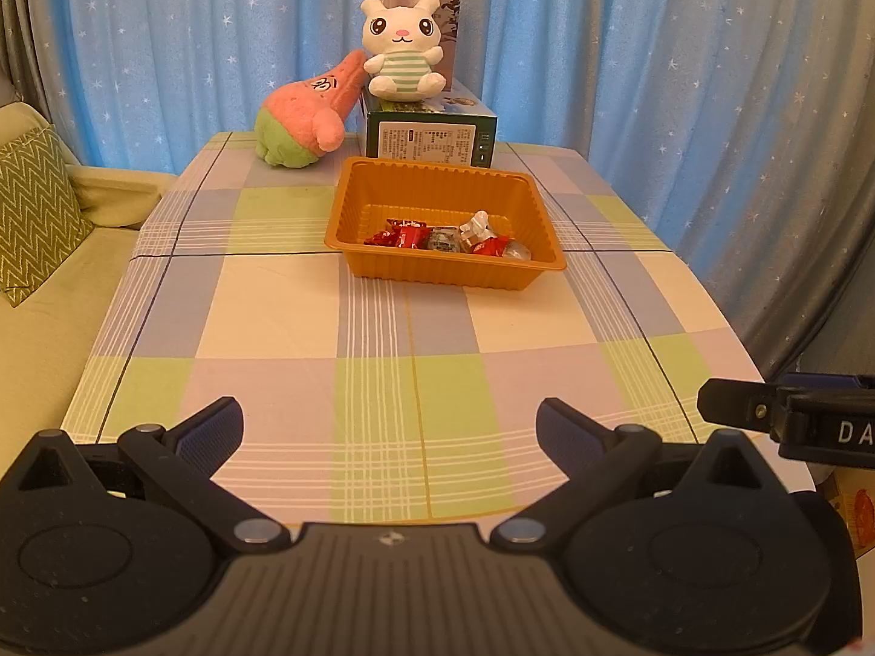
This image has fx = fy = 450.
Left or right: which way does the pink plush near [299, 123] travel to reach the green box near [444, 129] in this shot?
right

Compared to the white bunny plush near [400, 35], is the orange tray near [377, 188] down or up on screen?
down

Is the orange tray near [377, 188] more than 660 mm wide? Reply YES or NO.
NO

